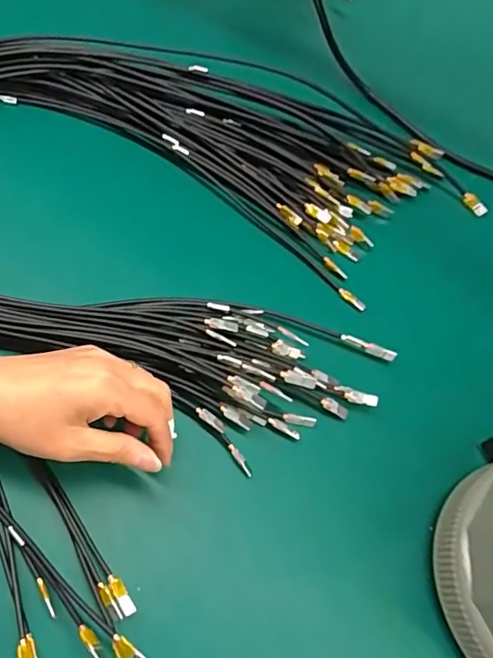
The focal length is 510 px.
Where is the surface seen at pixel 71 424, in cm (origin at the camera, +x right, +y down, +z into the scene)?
(-9.9, 5.5, 26.5)

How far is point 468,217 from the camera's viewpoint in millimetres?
525

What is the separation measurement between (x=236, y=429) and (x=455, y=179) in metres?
0.335

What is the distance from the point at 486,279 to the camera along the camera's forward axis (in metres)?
0.496

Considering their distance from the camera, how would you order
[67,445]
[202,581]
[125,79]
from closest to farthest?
[67,445] → [202,581] → [125,79]

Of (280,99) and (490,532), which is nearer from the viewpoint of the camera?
(490,532)

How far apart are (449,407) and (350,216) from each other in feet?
0.579

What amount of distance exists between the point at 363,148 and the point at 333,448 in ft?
0.928

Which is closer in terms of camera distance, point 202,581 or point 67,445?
point 67,445

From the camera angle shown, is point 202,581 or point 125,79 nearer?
point 202,581

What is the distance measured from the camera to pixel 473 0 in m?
0.726

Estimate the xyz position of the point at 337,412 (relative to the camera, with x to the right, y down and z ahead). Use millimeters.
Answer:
(57, 63, 387)

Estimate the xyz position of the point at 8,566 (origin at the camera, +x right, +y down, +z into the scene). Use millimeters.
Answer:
(-150, 151, 283)

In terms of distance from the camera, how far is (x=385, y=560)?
35.9 cm

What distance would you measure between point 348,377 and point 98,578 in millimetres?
233

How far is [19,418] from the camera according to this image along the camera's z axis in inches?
9.85

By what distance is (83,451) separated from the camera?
0.270 m

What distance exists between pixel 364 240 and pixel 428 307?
0.075 m

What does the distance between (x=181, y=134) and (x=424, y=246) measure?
0.233m

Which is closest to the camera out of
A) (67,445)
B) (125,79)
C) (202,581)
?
(67,445)

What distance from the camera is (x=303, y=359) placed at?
410 mm

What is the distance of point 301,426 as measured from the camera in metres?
0.382

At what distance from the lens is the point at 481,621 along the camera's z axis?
326 millimetres
